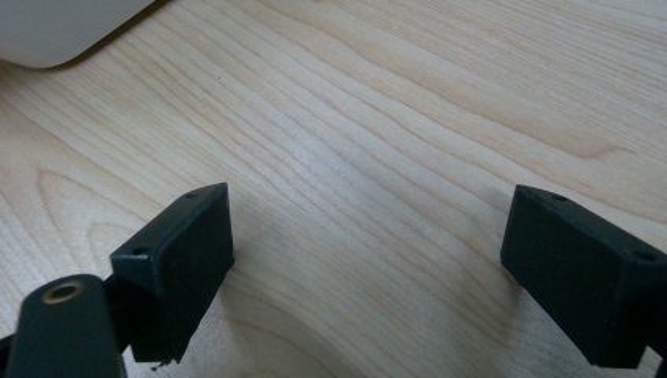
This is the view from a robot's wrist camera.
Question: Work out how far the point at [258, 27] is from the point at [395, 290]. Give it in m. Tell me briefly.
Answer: The point at [395, 290] lies at a distance from the point at [258, 27] of about 0.122 metres.

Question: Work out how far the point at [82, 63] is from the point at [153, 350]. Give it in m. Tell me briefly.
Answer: The point at [153, 350] lies at a distance from the point at [82, 63] of about 0.132 metres.

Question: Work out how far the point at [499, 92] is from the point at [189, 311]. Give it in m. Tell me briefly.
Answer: The point at [189, 311] lies at a distance from the point at [499, 92] of about 0.127 metres.

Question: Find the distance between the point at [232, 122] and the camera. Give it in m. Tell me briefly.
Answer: The point at [232, 122] sits 0.124 metres from the camera.

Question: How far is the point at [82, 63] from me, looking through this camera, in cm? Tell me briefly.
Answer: From where the picture was taken, the point at [82, 63] is about 13.9 centimetres away.

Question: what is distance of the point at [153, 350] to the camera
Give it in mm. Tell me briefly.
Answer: The point at [153, 350] has a depth from the camera of 61 millimetres.

